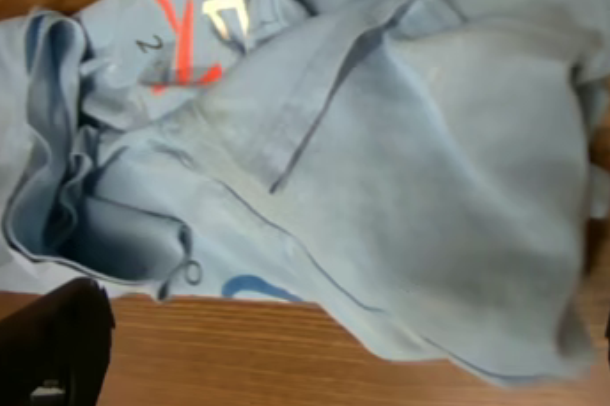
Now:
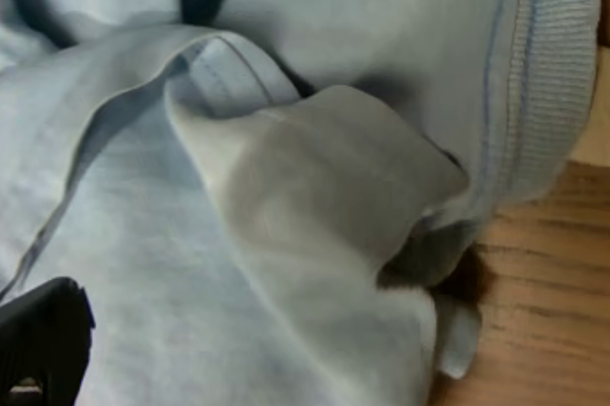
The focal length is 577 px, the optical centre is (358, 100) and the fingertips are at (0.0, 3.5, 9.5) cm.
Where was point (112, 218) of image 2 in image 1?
[356, 122]
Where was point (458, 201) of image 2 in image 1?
[595, 61]
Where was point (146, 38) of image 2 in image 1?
out of view
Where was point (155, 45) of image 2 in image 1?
[383, 2]
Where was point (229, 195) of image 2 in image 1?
[437, 91]
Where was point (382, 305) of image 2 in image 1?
[552, 146]
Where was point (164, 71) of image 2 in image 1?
[390, 18]
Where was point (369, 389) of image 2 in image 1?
[545, 209]
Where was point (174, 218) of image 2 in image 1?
[396, 121]
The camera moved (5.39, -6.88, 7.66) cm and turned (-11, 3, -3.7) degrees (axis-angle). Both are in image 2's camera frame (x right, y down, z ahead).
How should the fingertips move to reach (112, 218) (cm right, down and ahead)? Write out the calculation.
Match in image 1: (356, 122)
Lens distortion: small
Corrected for the turn = (356, 122) rotated by (11, -3, 3.7) degrees = (328, 9)
Parallax in x = 328 − 112 = 216 px
Pixels from centre = 328 − 358 = -30 px
Depth = (focal length × move right − pixels from centre × move ahead) ÷ parallax = (577 × 5.39 − (-30) × 7.66) ÷ 216 = (3110.03 − (-229.8)) ÷ 216 = 3339.83 ÷ 216 = 15.5 cm
Right of the camera = (x − centre x) × depth ÷ focal length = (112 − 358) × 15.5 ÷ 577 = -6.6 cm
Down from the camera = (y − centre y) × depth ÷ focal length = (218 − 100) × 15.5 ÷ 577 = 3.2 cm
Offset = (right, down, depth) − fingertips = (-6.6, 3.2, 15.5) − (0.0, 3.5, 9.5) = (-6.6, -0.3, 6.0) cm
Is that point where the fingertips would close? no
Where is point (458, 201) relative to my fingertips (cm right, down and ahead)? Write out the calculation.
Match in image 1: (595, 61)
Lens distortion: small
Corrected for the turn = (595, 61) rotated by (11, -3, 3.7) degrees = (572, -36)
Parallax in y = -36 − 201 = -237 px
Pixels from centre = -36 − 100 = -136 px
Depth = (focal length × move down − pixels from centre × move ahead) ÷ parallax = (577 × (-6.88) − (-136) × 7.66) ÷ (-237) = (-3969.76 − (-1041.76)) ÷ (-237) = -2928 ÷ (-237) = 12.4 cm
Right of the camera = (x − centre x) × depth ÷ focal length = (458 − 358) × 12.4 ÷ 577 = 2.1 cm
Down from the camera = (y − centre y) × depth ÷ focal length = (201 − 100) × 12.4 ÷ 577 = 2.2 cm
Offset = (right, down, depth) − fingertips = (2.1, 2.2, 12.4) − (0.0, 3.5, 9.5) = (2.1, -1.3, 2.9) cm
Is that point where the fingertips would close? no
